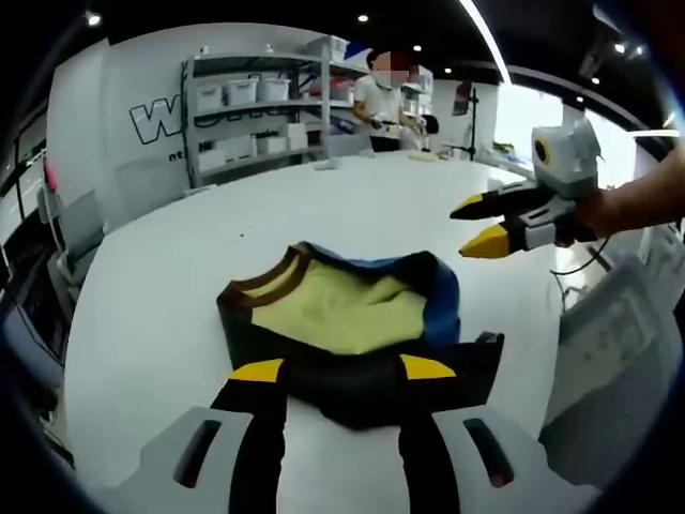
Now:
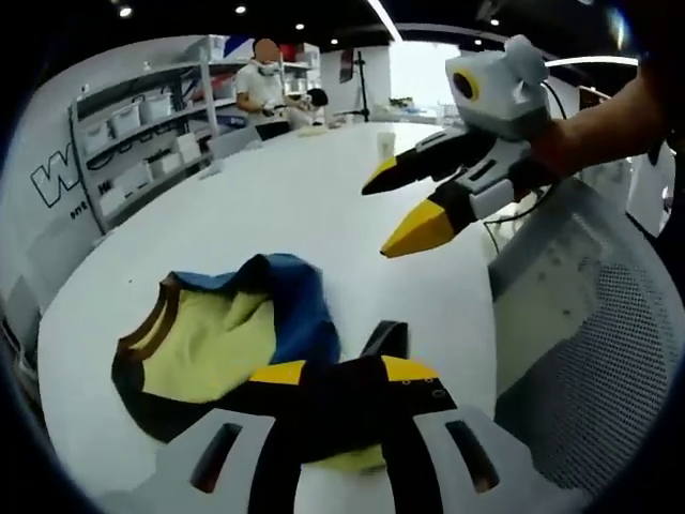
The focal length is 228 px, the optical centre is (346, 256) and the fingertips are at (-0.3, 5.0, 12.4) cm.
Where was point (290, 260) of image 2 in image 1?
[444, 265]
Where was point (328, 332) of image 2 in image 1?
[457, 328]
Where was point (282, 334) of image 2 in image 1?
[429, 318]
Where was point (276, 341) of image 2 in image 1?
[423, 323]
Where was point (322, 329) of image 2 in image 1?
[456, 324]
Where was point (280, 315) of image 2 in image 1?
[430, 303]
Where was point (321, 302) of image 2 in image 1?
[458, 303]
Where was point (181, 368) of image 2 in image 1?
[311, 322]
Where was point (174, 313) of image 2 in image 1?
[301, 276]
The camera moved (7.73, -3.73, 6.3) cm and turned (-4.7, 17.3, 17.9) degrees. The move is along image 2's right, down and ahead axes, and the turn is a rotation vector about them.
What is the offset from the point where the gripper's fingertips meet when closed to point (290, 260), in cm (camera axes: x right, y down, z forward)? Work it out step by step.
Same point in image 1: (444, 265)
Lens distortion: too large to triangulate
Estimated depth: about 19.6 cm
Right of the camera = (x - centre x) * depth / focal length = (290 - 346) * 19.6 / 228 = -4.8 cm
Down from the camera = (y - centre y) * depth / focal length = (260 - 256) * 19.6 / 228 = 0.3 cm
Offset = (right, down, depth) - fingertips = (-4.8, 0.3, 19.6) - (-0.3, 5.0, 12.4) = (-4.5, -4.7, 7.2) cm
Is that point where the fingertips would close? no
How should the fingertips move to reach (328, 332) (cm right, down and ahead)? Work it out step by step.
Same point in image 1: (457, 328)
Lens distortion: too large to triangulate
Estimated depth: about 17.9 cm
Right of the camera: about -1.5 cm
Down from the camera: about 6.2 cm
Offset = (right, down, depth) - fingertips = (-1.5, 6.2, 17.9) - (-0.3, 5.0, 12.4) = (-1.2, 1.2, 5.5) cm
Is that point where the fingertips would close? no
